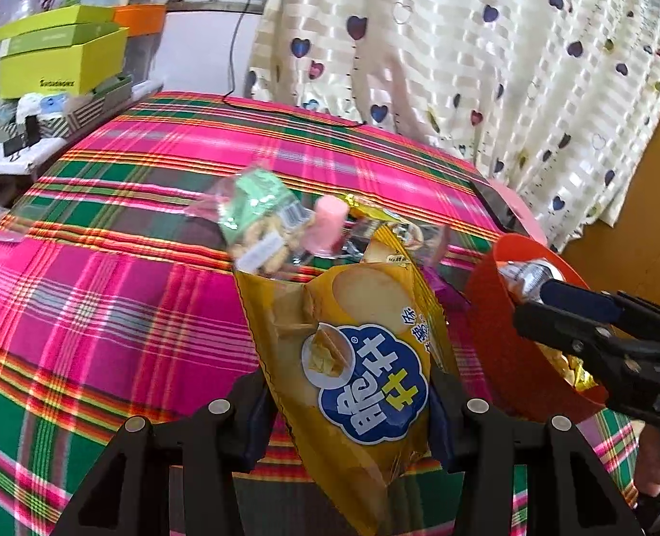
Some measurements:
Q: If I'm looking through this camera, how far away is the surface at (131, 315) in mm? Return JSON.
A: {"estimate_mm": 158}
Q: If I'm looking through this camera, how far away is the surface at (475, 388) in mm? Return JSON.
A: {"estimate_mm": 194}
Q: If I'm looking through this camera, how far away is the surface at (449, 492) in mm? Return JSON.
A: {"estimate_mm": 131}
